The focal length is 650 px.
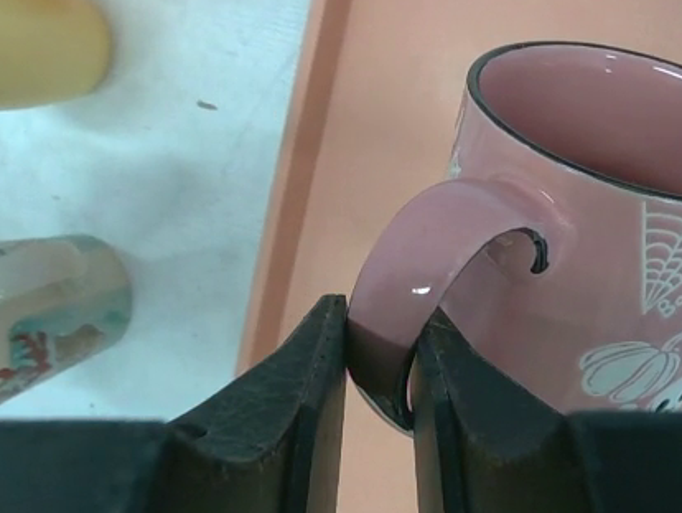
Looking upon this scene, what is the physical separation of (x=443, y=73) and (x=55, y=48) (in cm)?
19.8

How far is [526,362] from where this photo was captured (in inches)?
5.79

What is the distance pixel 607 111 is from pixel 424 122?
0.445 feet

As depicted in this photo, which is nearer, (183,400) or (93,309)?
(93,309)

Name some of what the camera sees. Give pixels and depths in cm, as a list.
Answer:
- tray (348,71): 30.9 cm
- pink mug (643,236): 12.5 cm

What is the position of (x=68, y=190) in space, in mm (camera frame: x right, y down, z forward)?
(-166, -41, 408)

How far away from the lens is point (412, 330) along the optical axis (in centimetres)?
12.0

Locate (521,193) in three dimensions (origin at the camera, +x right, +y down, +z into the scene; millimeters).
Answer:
(37, -13, 130)

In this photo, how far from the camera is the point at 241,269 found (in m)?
0.368

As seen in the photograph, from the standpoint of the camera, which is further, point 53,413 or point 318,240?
point 53,413

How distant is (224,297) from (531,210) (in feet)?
0.888

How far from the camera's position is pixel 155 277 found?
1.288ft

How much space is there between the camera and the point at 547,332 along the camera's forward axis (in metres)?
0.142

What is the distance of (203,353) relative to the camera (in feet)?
1.272

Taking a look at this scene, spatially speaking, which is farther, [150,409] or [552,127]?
[150,409]

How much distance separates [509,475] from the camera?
0.043 meters

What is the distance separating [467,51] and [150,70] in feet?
0.605

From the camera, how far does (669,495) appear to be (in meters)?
0.031
